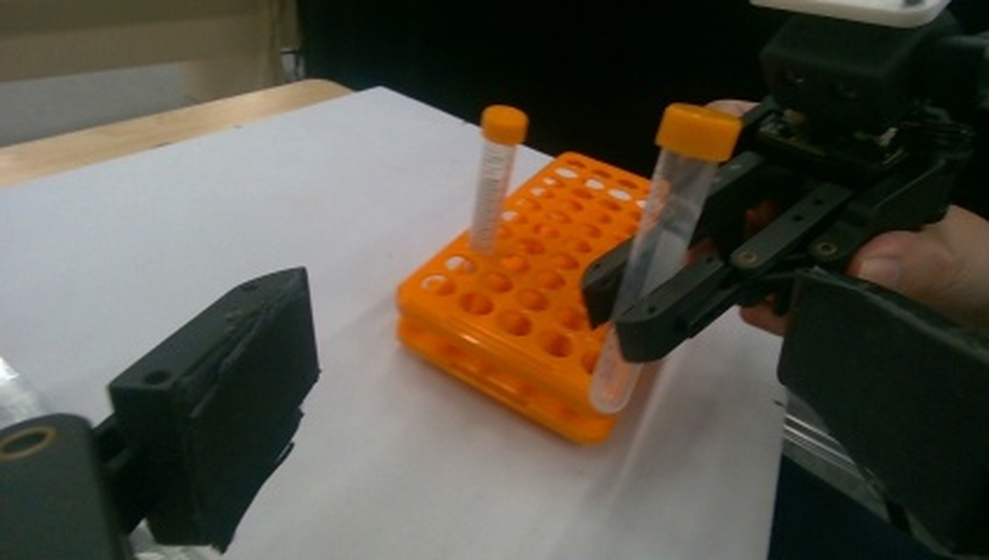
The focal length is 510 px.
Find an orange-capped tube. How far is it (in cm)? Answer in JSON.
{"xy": [502, 120], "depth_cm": 23.9}
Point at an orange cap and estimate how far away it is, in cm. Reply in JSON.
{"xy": [698, 134], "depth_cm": 13.5}
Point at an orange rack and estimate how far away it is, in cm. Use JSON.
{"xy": [493, 316], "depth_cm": 25.1}
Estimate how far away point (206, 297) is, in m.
0.29
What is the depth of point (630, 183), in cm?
39.8
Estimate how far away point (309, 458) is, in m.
0.23
